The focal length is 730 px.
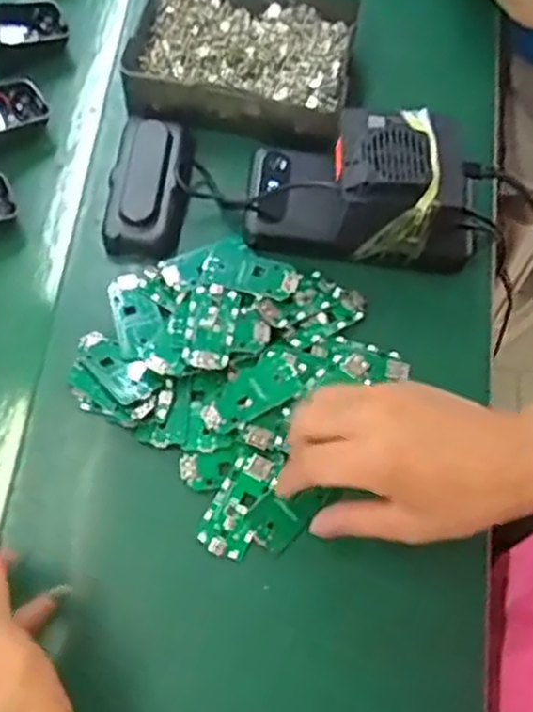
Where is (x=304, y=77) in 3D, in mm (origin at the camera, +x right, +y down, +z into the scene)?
(26, -201, 542)

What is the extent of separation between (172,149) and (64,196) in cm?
9.2

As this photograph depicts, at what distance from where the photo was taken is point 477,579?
0.433m

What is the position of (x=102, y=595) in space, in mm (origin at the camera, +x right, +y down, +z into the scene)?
(-96, 140, 412)

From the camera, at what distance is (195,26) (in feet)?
1.869

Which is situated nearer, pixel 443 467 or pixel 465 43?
pixel 443 467

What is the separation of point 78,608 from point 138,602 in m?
0.035

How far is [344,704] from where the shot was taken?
16.14 inches

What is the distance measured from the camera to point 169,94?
0.525 metres

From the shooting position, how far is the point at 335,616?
1.409ft

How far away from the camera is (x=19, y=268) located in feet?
1.722

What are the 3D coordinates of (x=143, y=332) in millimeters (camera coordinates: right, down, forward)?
(-81, -15, 472)

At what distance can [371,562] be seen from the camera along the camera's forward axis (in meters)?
0.439

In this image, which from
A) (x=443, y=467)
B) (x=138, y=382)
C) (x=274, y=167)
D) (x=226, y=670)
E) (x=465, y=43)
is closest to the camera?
(x=443, y=467)

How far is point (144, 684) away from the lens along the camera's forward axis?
39.6cm

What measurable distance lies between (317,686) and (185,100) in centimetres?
40.2

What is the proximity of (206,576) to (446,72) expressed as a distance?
0.529 meters

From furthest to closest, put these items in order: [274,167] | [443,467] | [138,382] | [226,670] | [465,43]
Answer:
[465,43] → [274,167] → [138,382] → [226,670] → [443,467]

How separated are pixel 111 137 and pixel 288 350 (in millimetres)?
217

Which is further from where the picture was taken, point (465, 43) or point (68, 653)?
point (465, 43)

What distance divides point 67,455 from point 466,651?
0.267 metres

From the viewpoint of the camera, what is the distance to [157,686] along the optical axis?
0.398m

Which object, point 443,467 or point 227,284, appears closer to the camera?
point 443,467
